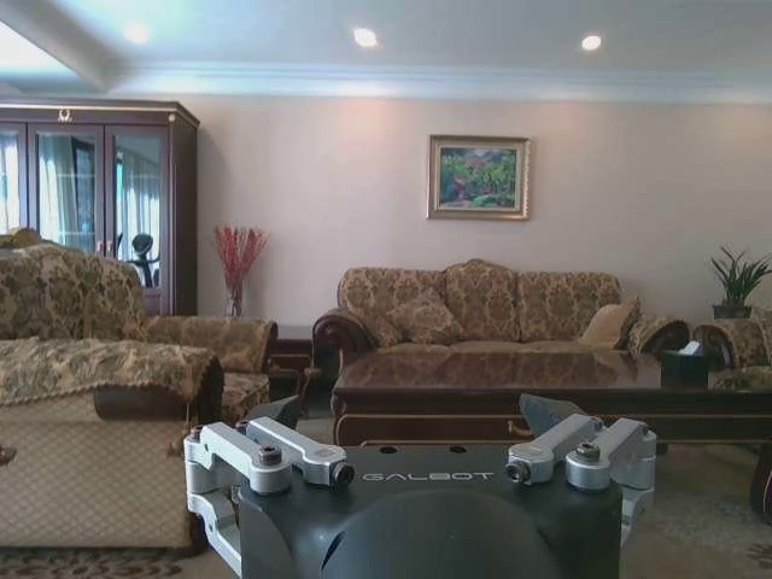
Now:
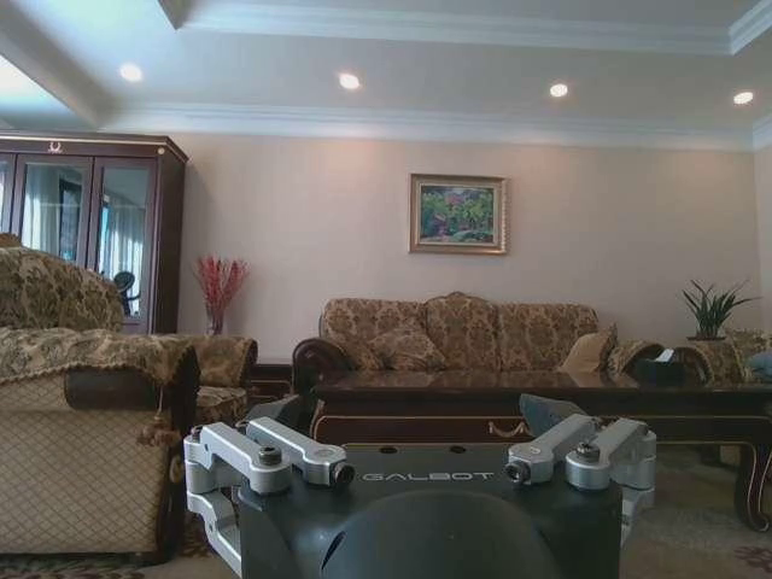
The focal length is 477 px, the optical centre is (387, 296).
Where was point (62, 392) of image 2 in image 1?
[93, 407]
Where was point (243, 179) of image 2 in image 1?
[256, 143]
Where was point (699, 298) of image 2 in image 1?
[727, 265]
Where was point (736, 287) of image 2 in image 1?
[768, 256]
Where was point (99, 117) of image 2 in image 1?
[106, 78]
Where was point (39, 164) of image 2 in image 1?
[50, 134]
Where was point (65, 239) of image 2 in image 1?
[83, 209]
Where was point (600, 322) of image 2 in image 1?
[623, 292]
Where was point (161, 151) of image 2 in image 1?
[171, 118]
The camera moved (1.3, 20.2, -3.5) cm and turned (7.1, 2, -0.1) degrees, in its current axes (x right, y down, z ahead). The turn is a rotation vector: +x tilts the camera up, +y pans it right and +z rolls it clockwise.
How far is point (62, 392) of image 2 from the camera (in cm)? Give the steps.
In image 1: (93, 407)
Lens distortion: small
With the camera's turn undone = (93, 407) rotated by (-7.1, -2, 0.1) degrees = (57, 474)
Shift in y = 474 - 392 = 82 px
Pixels from centre = 474 - 296 = 178 px
Depth = (focal length * move down - pixels from centre * move ahead) / shift = (477 * 20.2 - 178 * (-3.5)) / 82 = (9635.4 - (-623)) / 82 = 10258.4 / 82 = 125.1 cm
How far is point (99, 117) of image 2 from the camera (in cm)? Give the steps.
In image 1: (106, 78)
Lens distortion: small
With the camera's turn undone = (106, 78) rotated by (-7.1, -2, 0.1) degrees = (97, 142)
Shift in y = 142 - 117 = 25 px
Pixels from centre = 142 - 296 = -154 px
Depth = (focal length * move down - pixels from centre * move ahead) / shift = (477 * 20.2 - (-154) * (-3.5)) / 25 = (9635.4 - 539) / 25 = 9096.4 / 25 = 363.9 cm
